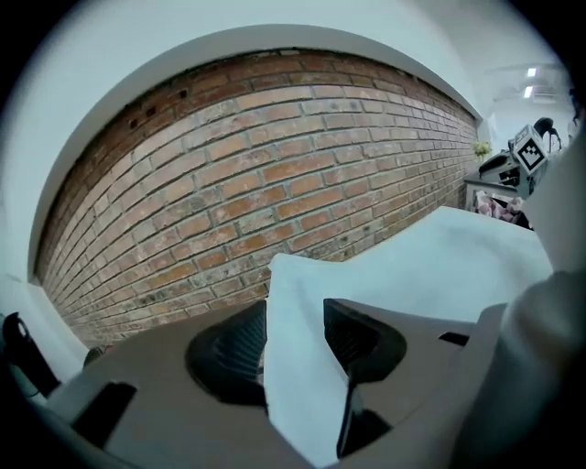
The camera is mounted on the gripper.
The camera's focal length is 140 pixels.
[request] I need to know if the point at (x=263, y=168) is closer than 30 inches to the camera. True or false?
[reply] true
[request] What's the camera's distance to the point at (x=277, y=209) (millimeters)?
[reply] ~408 millimeters
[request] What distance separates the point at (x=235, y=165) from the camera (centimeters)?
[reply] ~34.4 centimeters
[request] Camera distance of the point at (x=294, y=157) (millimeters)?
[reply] ~375 millimeters
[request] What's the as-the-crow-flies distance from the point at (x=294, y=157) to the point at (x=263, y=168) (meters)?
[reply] ~0.097 meters
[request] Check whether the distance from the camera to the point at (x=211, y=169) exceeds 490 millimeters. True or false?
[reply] false
